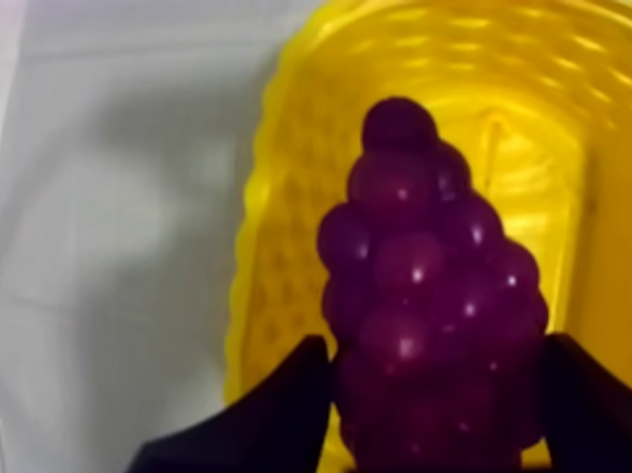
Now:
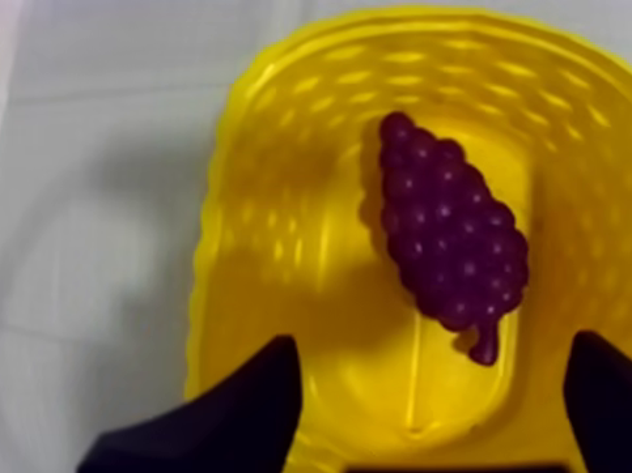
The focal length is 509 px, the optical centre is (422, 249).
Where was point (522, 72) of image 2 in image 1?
[593, 46]
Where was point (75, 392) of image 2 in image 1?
[93, 366]
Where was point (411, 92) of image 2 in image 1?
[469, 59]
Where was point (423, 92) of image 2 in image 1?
[481, 60]
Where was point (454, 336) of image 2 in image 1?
hidden
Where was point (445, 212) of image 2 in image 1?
moved
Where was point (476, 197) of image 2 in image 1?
moved
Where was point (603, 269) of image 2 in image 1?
out of view
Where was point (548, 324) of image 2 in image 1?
[599, 309]
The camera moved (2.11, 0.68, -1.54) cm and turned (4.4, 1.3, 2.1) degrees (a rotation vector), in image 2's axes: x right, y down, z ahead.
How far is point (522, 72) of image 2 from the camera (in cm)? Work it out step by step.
Match in image 1: (593, 46)
Lens distortion: too large to triangulate
Estimated depth ~ 22.9 cm
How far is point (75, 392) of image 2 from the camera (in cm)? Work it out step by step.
Match in image 1: (93, 366)
Lens distortion: too large to triangulate
Estimated depth ~ 28.9 cm
